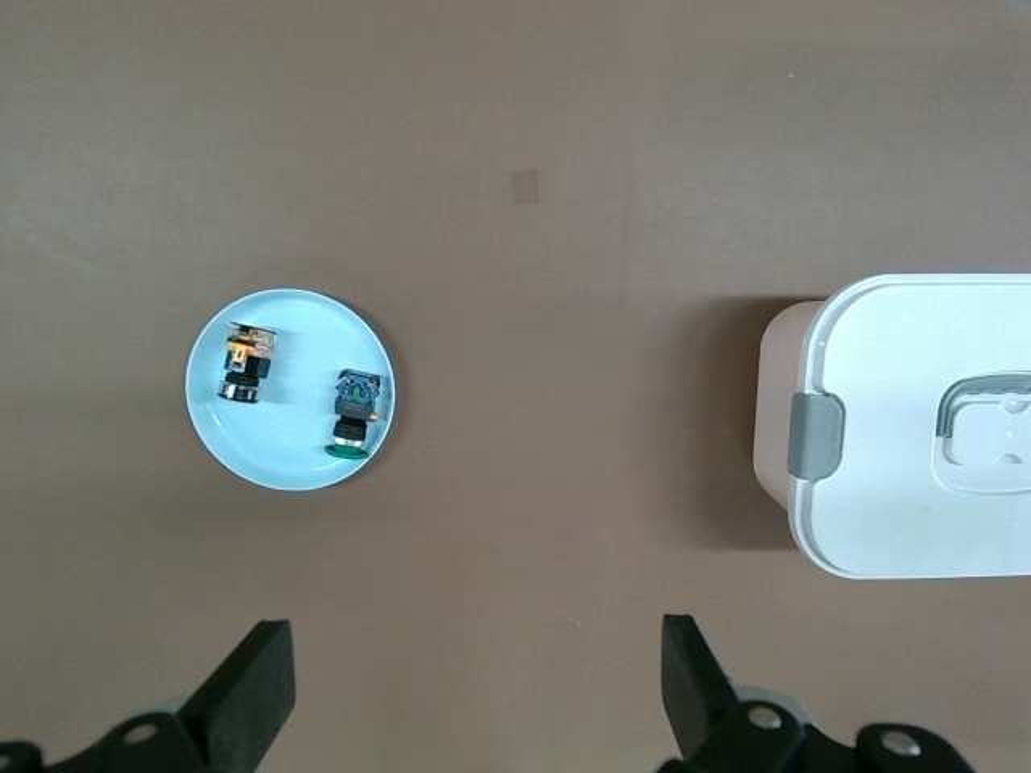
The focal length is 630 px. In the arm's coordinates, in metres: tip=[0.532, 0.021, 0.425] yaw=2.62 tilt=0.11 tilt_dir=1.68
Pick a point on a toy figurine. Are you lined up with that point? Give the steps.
Toy figurine: pixel (248, 358)
Spot straight below the gripper: (479, 380)
Gap right in the image ≈ -0.198 m
Gap up in the image ≈ 0.032 m
Image right, in the arm's axes = (cos(yaw), sin(yaw)) = (cos(2.62), sin(2.62)) = (-0.867, 0.498)
Image up, in the arm's axes = (-sin(yaw), cos(yaw)) = (-0.498, -0.867)
Move = gap right × image right + gap up × image up = -0.198 × (-0.867, 0.498) + 0.032 × (-0.498, -0.867) = (0.156, -0.126) m
New position = tip + move = (0.532, 0.021) + (0.156, -0.126) = (0.688, -0.105) m
Length of the move = √(0.156² + (-0.126)²) = 0.201 m
Lined up (within 0.02 m)? 0.201 ≥ 0.02, so no
